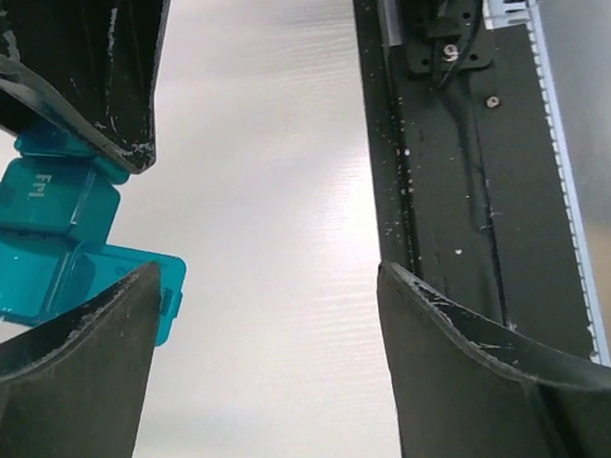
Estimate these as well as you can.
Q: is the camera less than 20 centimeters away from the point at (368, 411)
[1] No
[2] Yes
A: [1] No
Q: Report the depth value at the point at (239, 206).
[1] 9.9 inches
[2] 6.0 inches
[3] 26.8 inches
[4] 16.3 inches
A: [4] 16.3 inches
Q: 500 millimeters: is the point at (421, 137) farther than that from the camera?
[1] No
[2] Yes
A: [1] No
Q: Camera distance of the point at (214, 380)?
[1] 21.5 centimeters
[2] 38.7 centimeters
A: [2] 38.7 centimeters
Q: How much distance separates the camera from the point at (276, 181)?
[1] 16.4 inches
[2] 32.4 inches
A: [1] 16.4 inches
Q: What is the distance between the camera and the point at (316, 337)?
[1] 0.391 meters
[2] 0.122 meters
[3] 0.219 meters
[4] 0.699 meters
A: [1] 0.391 meters
